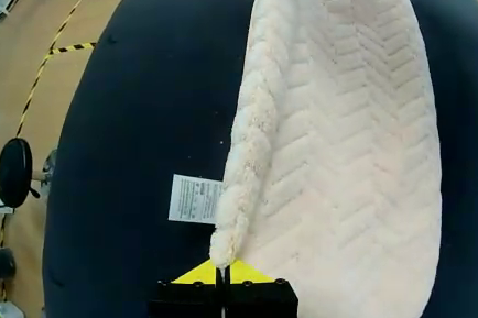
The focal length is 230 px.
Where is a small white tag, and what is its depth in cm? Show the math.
Pixel: (194, 194)
Edges: (191, 221), (198, 177)
Apparent span = sqrt((198 - 191)^2 + (221 - 177)^2) = 45 px
Real span ≈ 3.2 cm
Depth = focal length * real span / apparent span = 230 * 3.2 / 45 = 16.4 cm
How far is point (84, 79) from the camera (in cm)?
20.9
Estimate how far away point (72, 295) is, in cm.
17.5
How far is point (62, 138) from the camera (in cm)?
20.2
